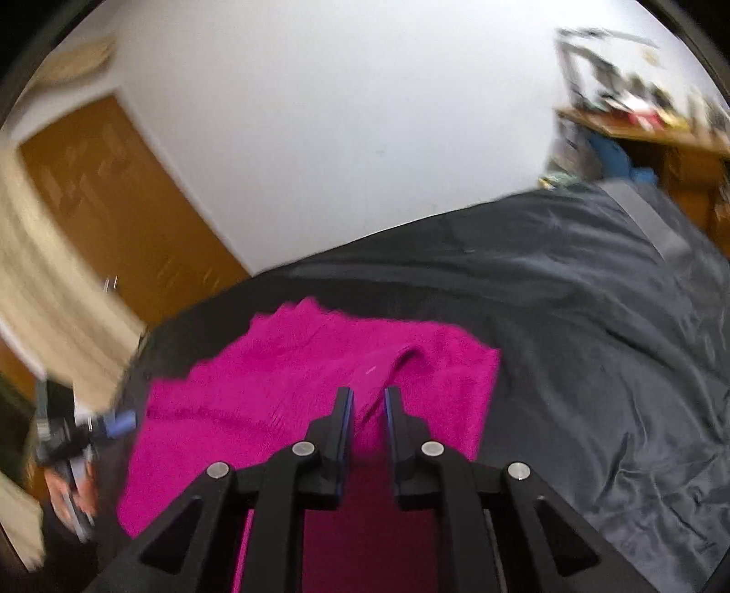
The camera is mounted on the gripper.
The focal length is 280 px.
Q: Is it the case that the spot at (258, 140) is closer to the camera than the spot at (127, 297)? Answer yes or no.
A: No
Q: Length of the straight line joining the spot at (161, 211) and the spot at (269, 538), in m? Tell me briefly.
A: 1.814 meters
Q: Would you say the spot at (378, 273) is behind the spot at (269, 538), depth-wise, from the camera's view? Answer yes or no.
A: Yes
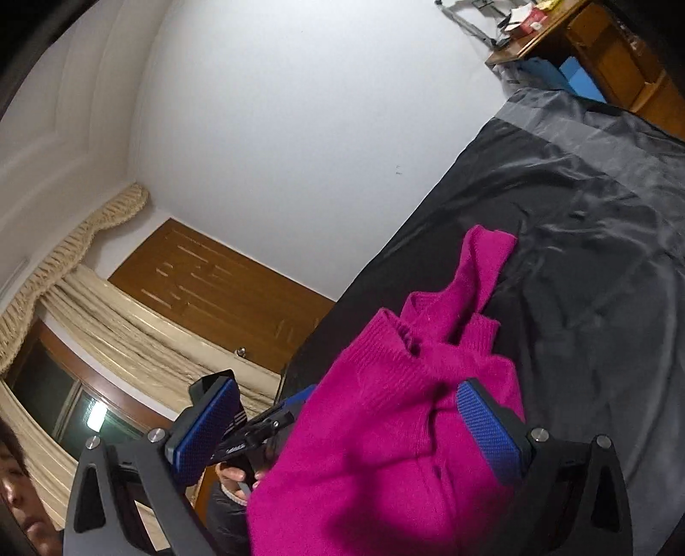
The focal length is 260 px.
Q: Is it the case that the spot at (369, 78) is closer to the camera than the spot at (363, 159)? Answer yes or no.
A: Yes
Q: Length of the straight line joining the spot at (369, 78) and the spot at (363, 159), in m? Tell me briefly.
A: 0.523 meters
Q: Would you say the spot at (207, 91) is behind the spot at (174, 229), depth-wise, from the camera's view? Answer yes or no.
A: No
